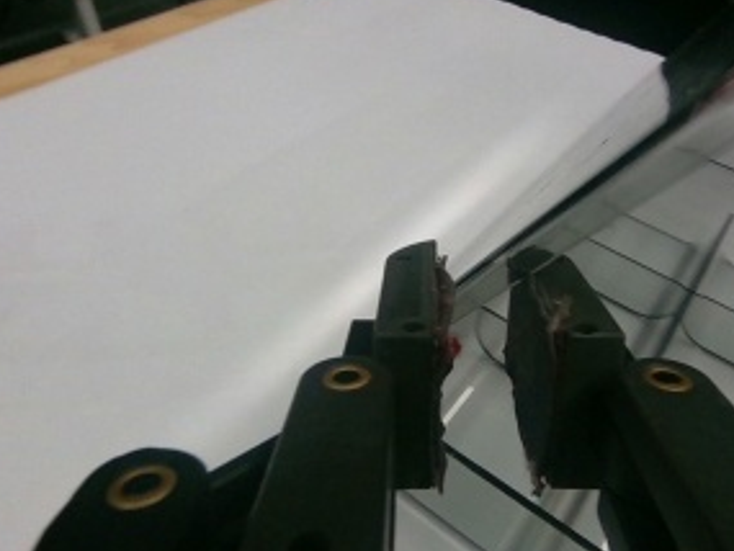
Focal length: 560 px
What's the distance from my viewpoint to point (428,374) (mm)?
About 76 millimetres from the camera.

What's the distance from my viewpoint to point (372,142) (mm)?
About 310 millimetres from the camera.

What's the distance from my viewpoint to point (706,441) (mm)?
About 57 millimetres from the camera.

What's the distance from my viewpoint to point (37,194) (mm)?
About 278 millimetres from the camera.

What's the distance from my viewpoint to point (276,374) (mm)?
About 208 millimetres from the camera.

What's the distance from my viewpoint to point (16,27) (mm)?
About 1582 millimetres from the camera.

